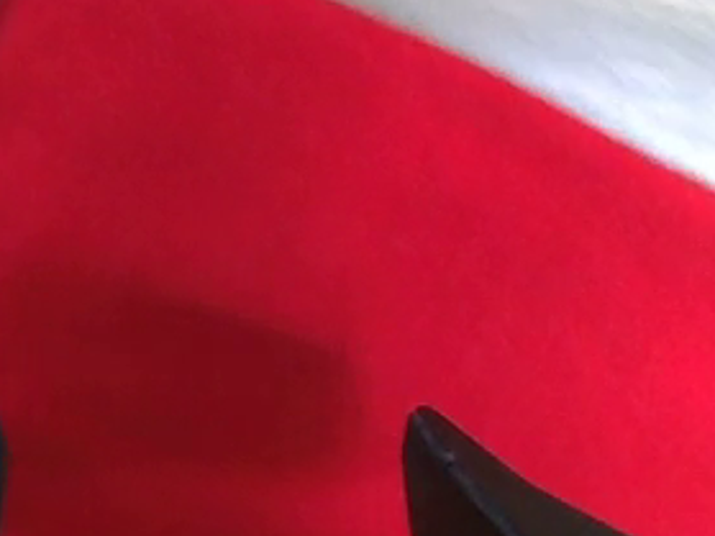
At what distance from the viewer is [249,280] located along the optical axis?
156mm

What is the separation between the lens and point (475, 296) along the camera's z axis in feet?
0.54

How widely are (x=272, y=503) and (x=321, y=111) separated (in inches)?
2.58

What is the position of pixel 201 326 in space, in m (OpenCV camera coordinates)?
(-0.025, 0.009, 0.158)

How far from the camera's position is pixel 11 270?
0.495 feet

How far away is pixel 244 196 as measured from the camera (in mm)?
153

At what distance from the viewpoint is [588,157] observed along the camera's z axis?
0.537 ft

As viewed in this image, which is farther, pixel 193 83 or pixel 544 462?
pixel 544 462

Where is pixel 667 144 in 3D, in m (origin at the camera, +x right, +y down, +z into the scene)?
(0.051, -0.020, 0.173)

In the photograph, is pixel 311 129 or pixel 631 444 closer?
pixel 311 129

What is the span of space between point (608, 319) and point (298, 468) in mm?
57

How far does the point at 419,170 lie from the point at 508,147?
0.01m

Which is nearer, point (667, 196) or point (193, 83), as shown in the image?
point (193, 83)

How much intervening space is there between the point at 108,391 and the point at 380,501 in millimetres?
49

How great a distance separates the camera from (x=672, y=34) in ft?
0.56

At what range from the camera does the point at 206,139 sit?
149 millimetres

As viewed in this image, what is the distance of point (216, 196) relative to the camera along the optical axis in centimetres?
15.2

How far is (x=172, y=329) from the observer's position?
157 mm

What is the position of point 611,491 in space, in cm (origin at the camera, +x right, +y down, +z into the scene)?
(4.3, 3.9, 17.7)

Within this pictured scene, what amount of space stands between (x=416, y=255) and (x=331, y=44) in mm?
35

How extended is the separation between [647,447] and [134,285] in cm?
9.2
